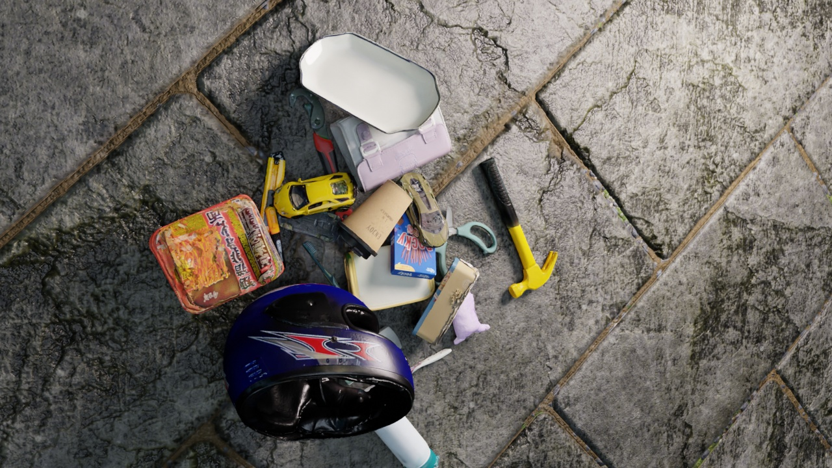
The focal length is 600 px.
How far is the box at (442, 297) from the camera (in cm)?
117.6
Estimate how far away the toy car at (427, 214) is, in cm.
114.8
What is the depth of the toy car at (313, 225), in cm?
111.9
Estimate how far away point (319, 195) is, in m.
1.07
